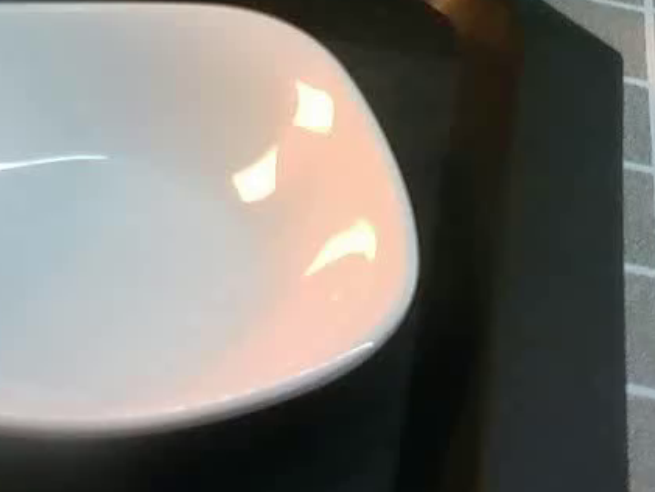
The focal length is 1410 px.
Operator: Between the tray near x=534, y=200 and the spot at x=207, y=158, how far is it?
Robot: 7.8 cm.
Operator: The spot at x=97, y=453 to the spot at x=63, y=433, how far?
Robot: 3.8 cm.
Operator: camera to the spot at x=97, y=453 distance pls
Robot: 28.5 cm.
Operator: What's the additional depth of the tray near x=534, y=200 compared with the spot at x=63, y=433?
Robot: 6.7 cm.
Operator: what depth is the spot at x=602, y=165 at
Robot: 32.7 cm.
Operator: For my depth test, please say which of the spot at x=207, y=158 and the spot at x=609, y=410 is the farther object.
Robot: The spot at x=207, y=158.
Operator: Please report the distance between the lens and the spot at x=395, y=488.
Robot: 28.8 cm.
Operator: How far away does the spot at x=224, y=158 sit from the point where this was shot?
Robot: 33.5 cm.
